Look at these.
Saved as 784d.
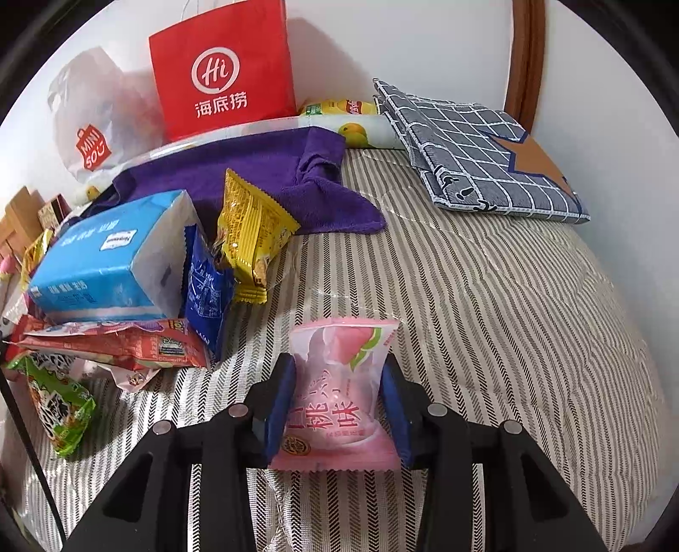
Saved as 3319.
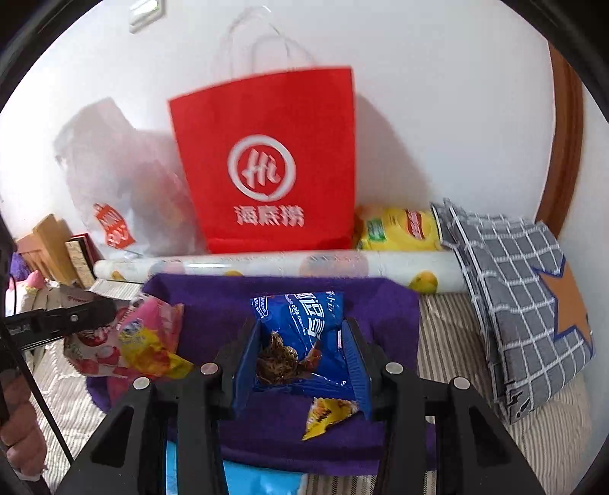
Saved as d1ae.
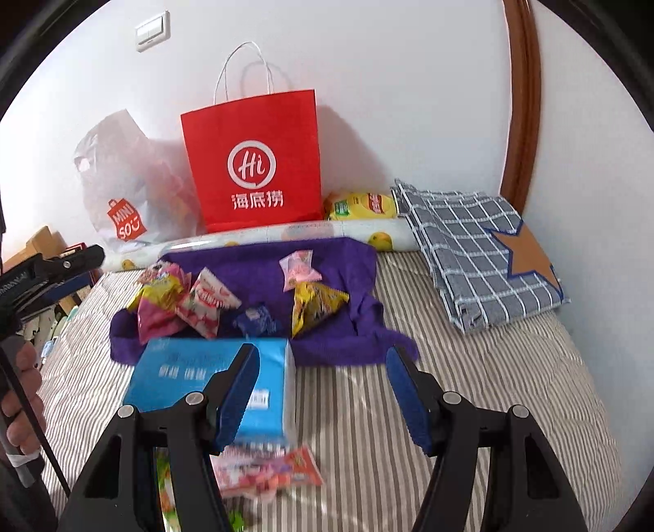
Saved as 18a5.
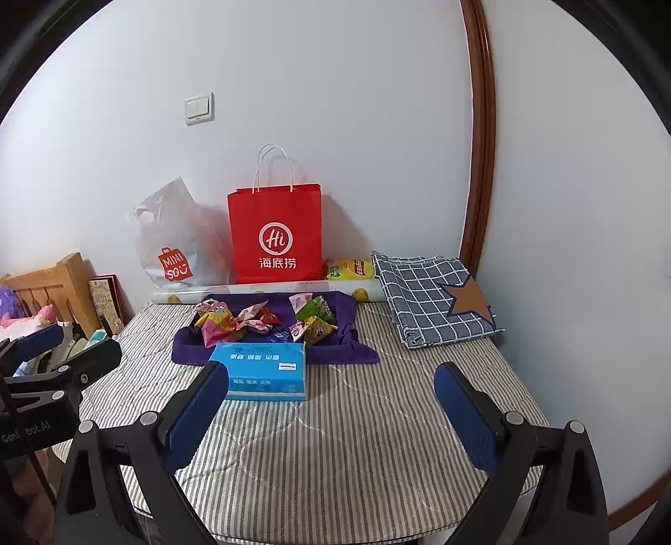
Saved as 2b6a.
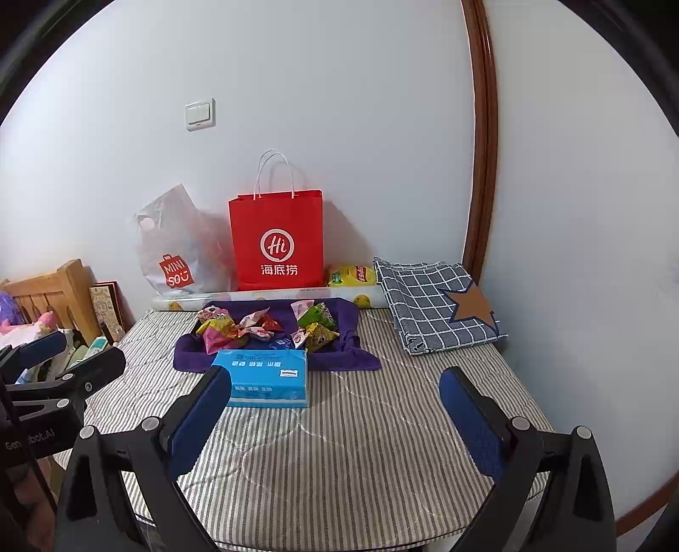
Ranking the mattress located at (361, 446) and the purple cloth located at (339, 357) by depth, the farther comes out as the purple cloth.
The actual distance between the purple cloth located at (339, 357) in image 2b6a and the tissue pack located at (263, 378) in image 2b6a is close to 0.145 m.
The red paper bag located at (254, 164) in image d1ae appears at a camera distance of 0.369 m.
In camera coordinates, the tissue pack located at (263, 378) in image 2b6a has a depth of 0.360 m.
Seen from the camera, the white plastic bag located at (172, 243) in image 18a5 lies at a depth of 0.556 m.
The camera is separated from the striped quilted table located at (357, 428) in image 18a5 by 0.335 m.
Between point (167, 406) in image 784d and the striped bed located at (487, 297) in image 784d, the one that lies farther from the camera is the striped bed located at (487, 297) in image 784d.
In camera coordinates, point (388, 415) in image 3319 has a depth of 0.063 m.
